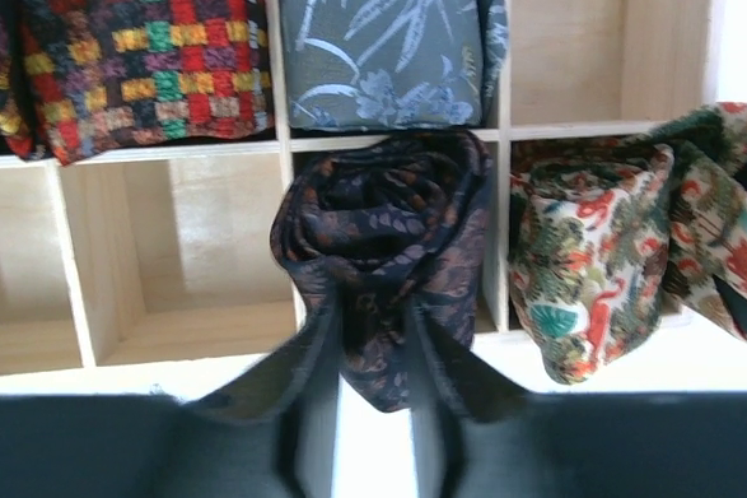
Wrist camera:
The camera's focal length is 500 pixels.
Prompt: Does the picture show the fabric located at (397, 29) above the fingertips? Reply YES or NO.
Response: YES.

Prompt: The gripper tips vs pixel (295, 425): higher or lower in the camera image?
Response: The gripper tips are higher in the camera image.

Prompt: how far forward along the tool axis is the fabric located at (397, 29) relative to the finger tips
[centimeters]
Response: Around 5.2cm forward.

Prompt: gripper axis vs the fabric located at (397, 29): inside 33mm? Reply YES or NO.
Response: NO

